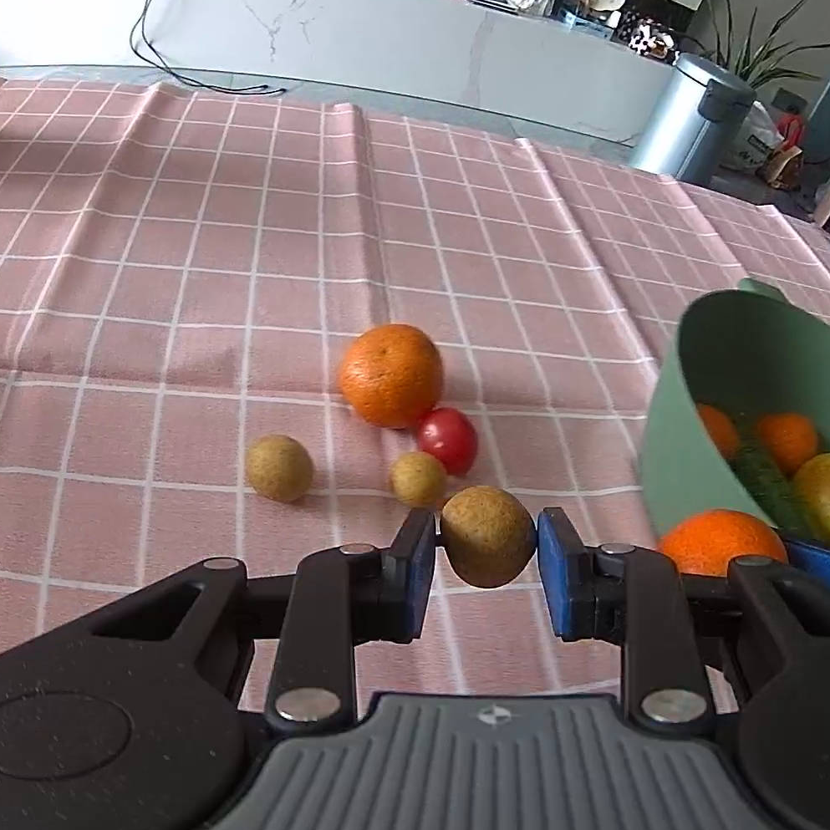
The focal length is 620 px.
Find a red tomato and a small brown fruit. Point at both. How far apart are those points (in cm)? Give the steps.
Red tomato: pixel (445, 434), depth: about 26.1 cm
Small brown fruit: pixel (417, 479), depth: about 24.2 cm
Difference across the image: about 1.9 cm
Depth difference = 26.1 - 24.2 = 1.9 cm
Straight-line distance = sqrt(difference across the image^2 + depth difference^2) = sqrt(1.9^2 + 1.9^2) = 2.7 cm
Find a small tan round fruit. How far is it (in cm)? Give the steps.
Pixel: (487, 532)
Edges: (469, 488), (507, 583)
Size in the image = sqrt((507 - 469)^2 + (583 - 488)^2) = 102 px
Physical size: about 2.5 cm
Distance = focal length * physical size / size in the image = 620 * 2.5 / 102 = 15.2 cm
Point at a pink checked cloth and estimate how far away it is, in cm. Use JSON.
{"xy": [144, 278], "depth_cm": 29.0}
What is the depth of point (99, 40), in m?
1.200
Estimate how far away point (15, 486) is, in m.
0.191
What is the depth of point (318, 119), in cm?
47.3
